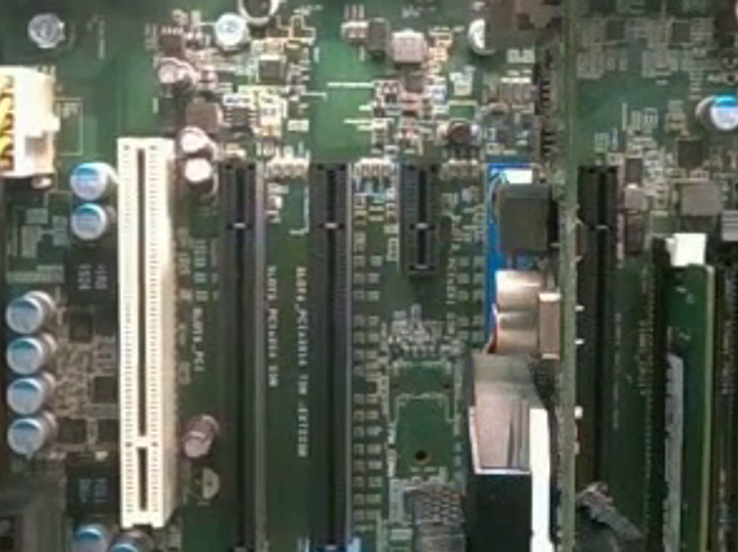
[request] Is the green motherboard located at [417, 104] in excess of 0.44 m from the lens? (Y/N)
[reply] N.
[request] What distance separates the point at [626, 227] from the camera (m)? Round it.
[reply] 0.23 m.
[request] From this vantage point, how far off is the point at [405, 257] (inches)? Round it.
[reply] 9 in.
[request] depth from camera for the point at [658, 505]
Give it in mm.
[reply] 232 mm.
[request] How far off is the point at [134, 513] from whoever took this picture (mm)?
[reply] 226 mm.
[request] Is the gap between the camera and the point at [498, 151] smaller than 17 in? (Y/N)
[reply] Y.
